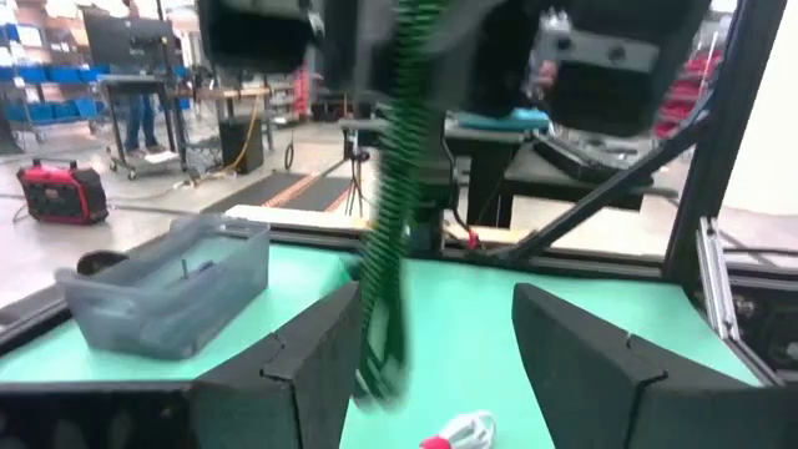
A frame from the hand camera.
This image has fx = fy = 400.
In gripper terms, how much left/right and up/down until the tool tip points at the translucent grey bin at (153, 306)?
Answer: left by 25.8 cm and down by 15.2 cm
What is the depth value of the translucent grey bin at (153, 306)?
Answer: approximately 39.7 cm
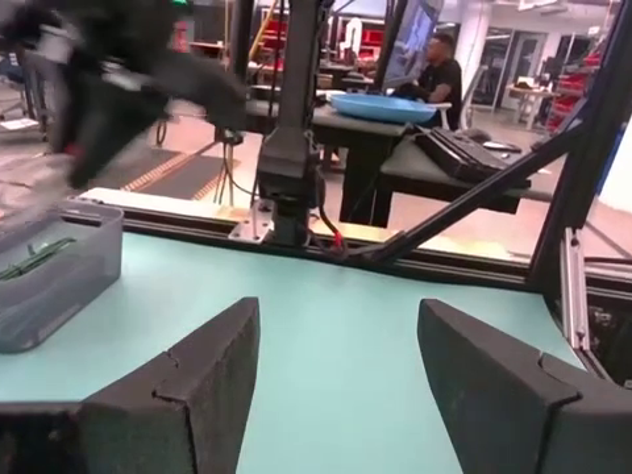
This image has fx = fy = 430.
What is the depth value of the translucent grey bin at (13, 311)?
Answer: approximately 41.1 cm
